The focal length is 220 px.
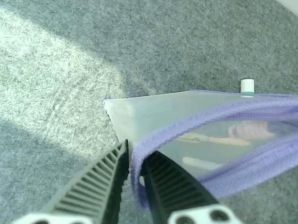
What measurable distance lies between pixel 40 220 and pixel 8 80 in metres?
0.251

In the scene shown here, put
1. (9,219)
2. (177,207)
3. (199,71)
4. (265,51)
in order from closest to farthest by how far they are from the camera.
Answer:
(177,207)
(9,219)
(199,71)
(265,51)

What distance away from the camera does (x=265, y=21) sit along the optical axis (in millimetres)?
383

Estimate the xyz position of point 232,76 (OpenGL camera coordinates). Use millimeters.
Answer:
(134, 57, -354)

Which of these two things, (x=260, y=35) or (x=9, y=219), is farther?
(x=260, y=35)

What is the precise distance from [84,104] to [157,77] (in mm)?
110

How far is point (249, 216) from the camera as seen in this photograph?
1.107 feet

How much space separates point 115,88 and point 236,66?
0.659ft

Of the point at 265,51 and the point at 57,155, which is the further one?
the point at 265,51

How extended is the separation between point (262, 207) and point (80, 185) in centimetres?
34.5

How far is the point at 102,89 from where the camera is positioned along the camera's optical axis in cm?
29.7

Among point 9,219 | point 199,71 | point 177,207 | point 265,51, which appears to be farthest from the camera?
point 265,51

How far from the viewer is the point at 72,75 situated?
0.943 ft

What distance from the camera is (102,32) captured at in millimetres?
304

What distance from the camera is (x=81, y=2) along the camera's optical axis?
30.0 centimetres

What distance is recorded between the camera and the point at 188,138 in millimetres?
298

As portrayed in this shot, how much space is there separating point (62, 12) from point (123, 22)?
81mm

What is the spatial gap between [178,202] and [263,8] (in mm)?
416

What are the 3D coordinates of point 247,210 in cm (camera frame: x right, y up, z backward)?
(15.2, -15.0, -33.8)

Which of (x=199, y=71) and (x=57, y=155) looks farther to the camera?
(x=199, y=71)

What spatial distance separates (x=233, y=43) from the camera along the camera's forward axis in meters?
0.361

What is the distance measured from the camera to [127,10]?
31.7 centimetres

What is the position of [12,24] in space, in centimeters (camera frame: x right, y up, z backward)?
(-17.2, 11.1, -27.4)
